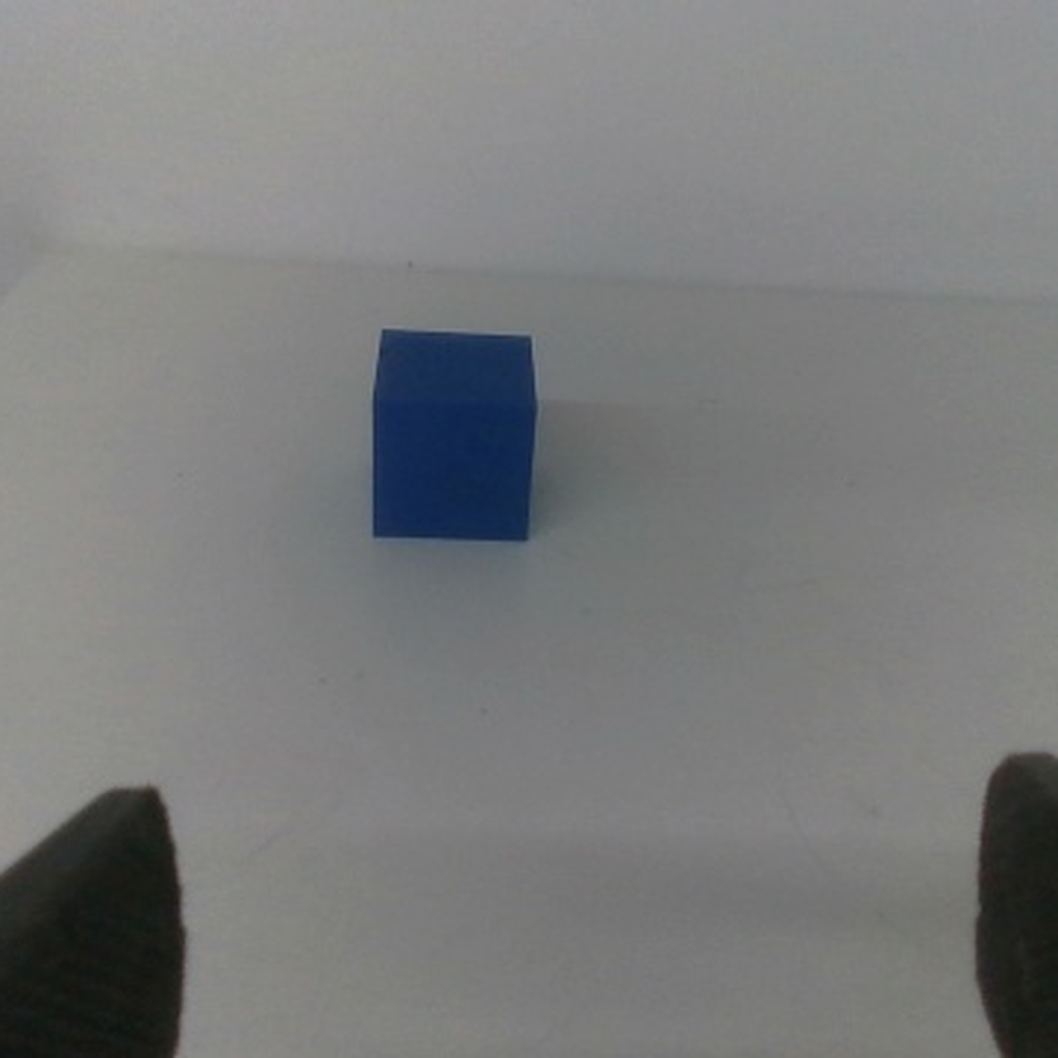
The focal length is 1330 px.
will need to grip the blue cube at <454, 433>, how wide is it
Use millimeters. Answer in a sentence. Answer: A gripper closing on the blue cube at <454, 433> needs an opening of about 51 millimeters.
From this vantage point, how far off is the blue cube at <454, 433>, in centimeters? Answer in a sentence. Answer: The camera is separated from the blue cube at <454, 433> by 41.4 centimeters.
